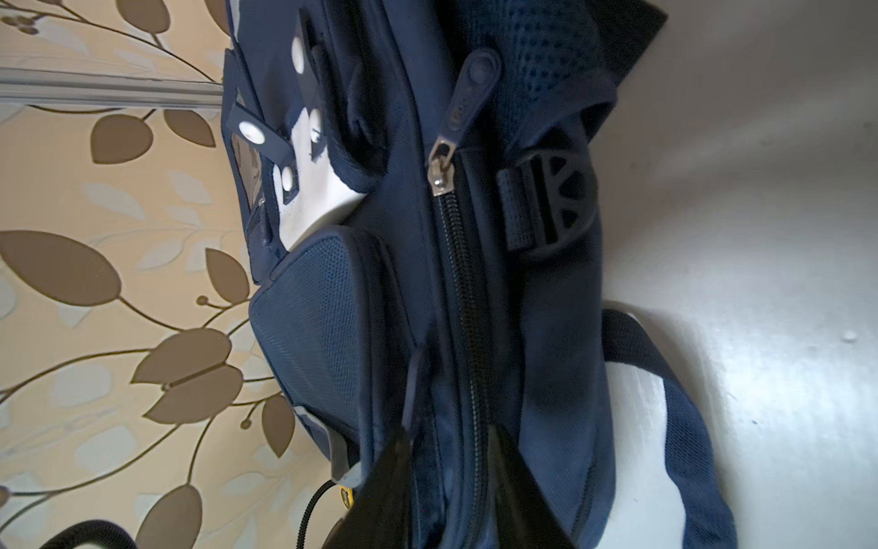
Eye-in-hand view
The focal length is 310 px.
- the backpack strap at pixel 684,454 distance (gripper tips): 11.7 cm
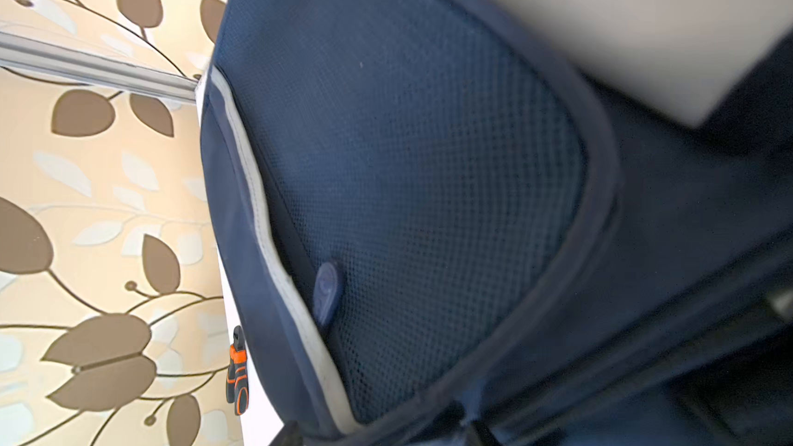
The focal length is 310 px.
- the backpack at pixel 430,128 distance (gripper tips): 8.6 cm
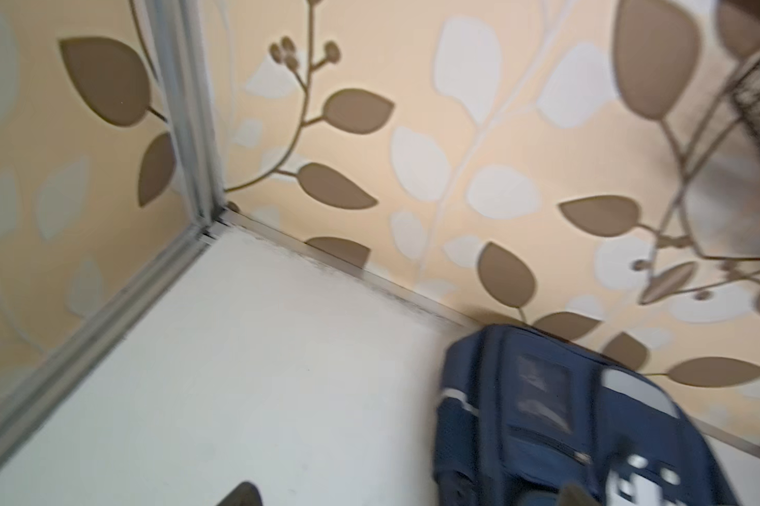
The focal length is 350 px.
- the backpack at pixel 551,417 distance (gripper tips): 33.8 cm
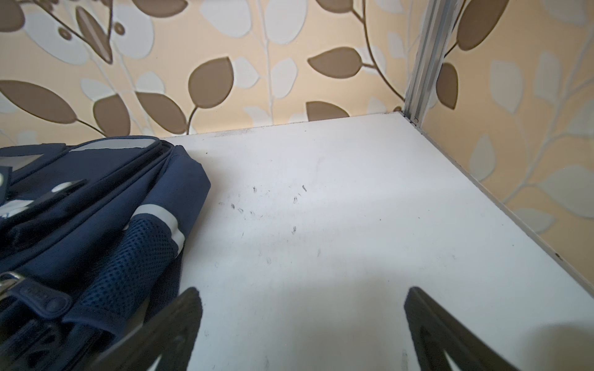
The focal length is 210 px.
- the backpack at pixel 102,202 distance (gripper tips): 20.4 cm
